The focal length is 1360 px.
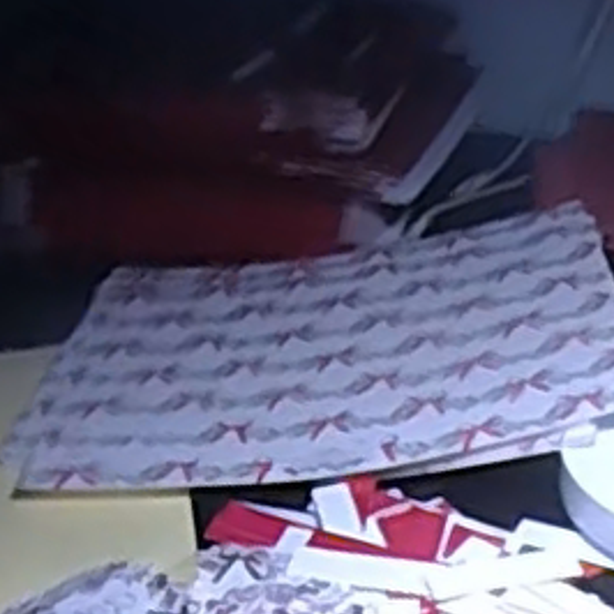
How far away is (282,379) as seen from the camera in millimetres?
632

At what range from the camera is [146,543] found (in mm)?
546

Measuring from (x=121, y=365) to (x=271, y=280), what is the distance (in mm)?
102

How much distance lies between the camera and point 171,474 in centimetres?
58.2

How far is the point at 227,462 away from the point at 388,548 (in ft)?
0.291

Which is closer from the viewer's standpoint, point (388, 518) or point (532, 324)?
point (388, 518)

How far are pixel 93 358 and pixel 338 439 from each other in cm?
14.6

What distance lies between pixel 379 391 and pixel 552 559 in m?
0.125

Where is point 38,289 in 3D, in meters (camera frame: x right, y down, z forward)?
(-0.174, -0.011, 0.882)

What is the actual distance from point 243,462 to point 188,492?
0.027m

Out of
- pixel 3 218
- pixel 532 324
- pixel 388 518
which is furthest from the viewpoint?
pixel 3 218

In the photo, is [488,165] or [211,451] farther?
[488,165]

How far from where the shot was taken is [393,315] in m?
0.663

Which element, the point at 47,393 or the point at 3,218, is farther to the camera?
the point at 3,218

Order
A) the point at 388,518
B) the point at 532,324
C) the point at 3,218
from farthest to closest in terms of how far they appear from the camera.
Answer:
the point at 3,218
the point at 532,324
the point at 388,518

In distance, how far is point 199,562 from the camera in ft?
1.741

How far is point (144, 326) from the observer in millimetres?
689

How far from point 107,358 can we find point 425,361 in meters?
0.158

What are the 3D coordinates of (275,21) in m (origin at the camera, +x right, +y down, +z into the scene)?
(-0.020, -0.182, 0.880)

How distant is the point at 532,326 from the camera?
0.613m

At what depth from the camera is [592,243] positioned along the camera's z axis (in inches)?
26.31

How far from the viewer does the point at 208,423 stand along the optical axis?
0.608 m

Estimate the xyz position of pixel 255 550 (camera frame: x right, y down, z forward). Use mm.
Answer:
(-21, 96, 535)
